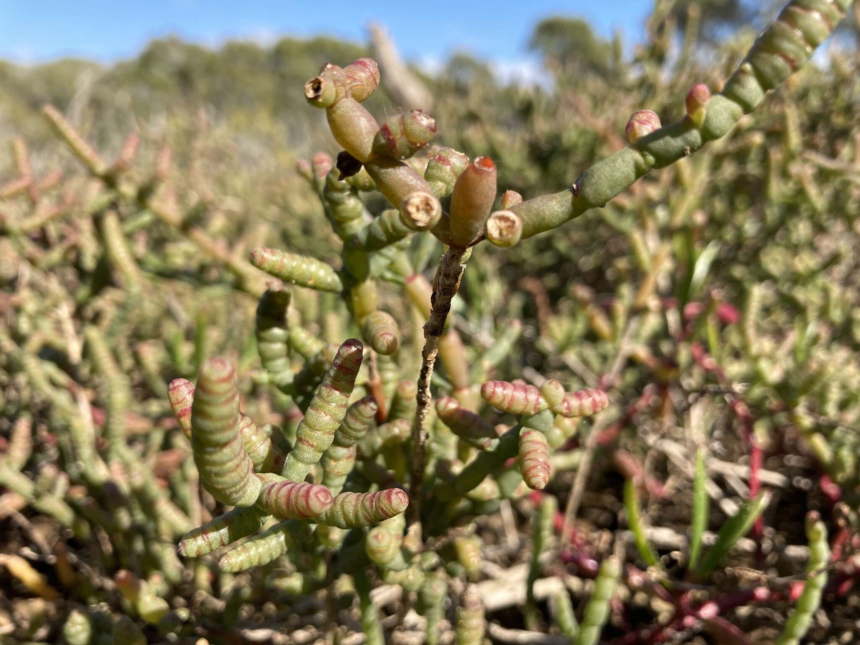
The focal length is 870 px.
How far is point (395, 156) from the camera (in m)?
0.109
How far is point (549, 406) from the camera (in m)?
0.135
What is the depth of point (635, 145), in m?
0.112
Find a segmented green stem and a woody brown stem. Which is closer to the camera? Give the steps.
Segmented green stem: at (220, 437), depth ≈ 10.2 cm
Woody brown stem: at (427, 362), depth ≈ 12.8 cm
Compare the depths: 10.2 < 12.8
Answer: segmented green stem
